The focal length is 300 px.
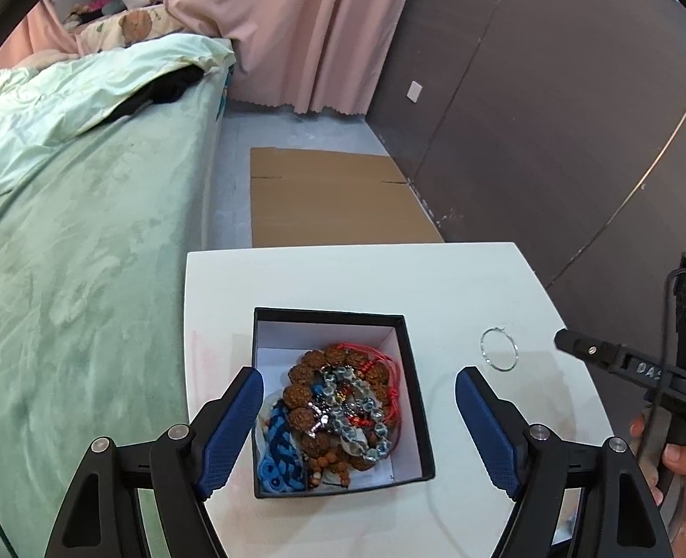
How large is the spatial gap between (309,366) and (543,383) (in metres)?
0.262

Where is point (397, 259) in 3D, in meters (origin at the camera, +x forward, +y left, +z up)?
(0.331, -0.061, 0.022)

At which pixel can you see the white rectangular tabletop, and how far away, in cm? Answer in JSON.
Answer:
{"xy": [336, 282], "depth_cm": 29.1}

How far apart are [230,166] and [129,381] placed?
43.26 inches

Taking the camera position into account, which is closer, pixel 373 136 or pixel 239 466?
pixel 239 466

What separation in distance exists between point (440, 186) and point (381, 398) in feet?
3.458

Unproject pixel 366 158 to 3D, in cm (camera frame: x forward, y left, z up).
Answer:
(135.4, -10.9, 57.3)

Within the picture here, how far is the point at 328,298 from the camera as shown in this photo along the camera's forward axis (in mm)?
277

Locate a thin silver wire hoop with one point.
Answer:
(498,349)

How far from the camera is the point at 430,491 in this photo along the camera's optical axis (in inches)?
7.29

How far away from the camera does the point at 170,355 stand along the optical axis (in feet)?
0.699

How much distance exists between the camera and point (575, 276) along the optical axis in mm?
592

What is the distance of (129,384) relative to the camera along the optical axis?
0.183 m

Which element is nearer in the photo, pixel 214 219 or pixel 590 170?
pixel 590 170

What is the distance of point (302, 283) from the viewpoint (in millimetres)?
280

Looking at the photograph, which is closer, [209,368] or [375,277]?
[209,368]

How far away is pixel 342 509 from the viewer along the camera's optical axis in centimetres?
16.7

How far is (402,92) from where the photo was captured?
1252mm

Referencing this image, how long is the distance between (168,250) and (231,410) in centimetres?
24.8
